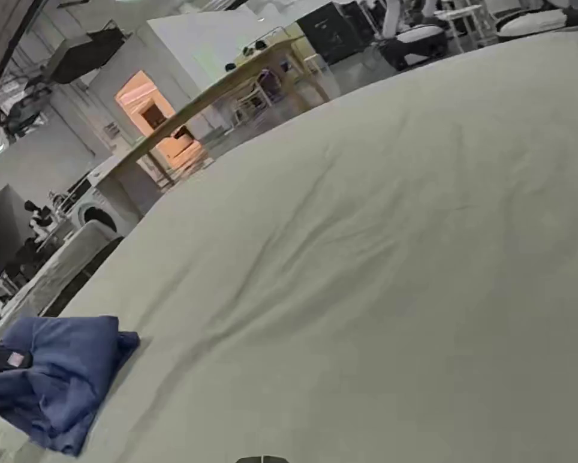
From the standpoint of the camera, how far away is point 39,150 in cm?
627.1

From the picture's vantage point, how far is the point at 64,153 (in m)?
6.723

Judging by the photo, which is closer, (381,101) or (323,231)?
(323,231)

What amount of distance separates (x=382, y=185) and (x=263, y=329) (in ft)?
0.687

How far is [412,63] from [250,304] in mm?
3675

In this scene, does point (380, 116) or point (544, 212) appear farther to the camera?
point (380, 116)

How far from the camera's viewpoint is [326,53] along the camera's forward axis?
279.89 inches

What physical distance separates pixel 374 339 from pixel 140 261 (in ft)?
2.122

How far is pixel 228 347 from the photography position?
0.894 feet

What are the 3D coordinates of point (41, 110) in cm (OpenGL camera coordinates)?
(-555.4, 322.7, -638.6)

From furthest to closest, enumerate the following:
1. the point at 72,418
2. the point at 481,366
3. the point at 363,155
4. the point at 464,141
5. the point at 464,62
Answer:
the point at 464,62, the point at 363,155, the point at 464,141, the point at 72,418, the point at 481,366

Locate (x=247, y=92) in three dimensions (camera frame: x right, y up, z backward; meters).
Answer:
(-0.726, 2.702, -6.262)

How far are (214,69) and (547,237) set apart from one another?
7.894m

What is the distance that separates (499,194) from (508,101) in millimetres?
251

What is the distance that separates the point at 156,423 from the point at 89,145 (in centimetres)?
852.0

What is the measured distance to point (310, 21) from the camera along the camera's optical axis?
22.203ft

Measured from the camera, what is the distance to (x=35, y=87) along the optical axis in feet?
18.562

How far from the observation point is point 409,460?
126mm

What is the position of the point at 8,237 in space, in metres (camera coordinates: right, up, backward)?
(-6.057, 0.256, -5.801)

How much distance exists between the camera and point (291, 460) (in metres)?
0.156

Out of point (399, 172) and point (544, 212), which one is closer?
point (544, 212)

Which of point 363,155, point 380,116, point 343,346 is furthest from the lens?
point 380,116

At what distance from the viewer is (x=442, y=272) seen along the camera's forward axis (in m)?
0.220
